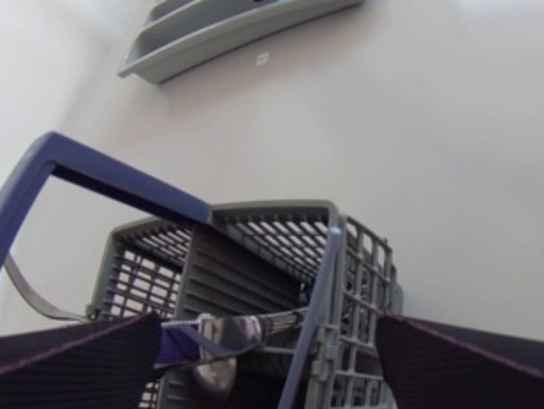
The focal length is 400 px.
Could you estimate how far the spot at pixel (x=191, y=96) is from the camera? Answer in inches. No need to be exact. 19 inches
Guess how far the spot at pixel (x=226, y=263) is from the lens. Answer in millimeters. 200 millimeters
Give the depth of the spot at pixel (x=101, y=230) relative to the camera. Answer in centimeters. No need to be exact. 46 centimeters
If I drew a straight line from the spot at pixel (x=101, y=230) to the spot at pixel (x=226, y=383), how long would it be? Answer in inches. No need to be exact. 14 inches
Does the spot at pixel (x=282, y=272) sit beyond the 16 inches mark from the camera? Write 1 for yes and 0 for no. 0
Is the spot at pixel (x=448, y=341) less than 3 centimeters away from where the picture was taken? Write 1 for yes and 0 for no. 0
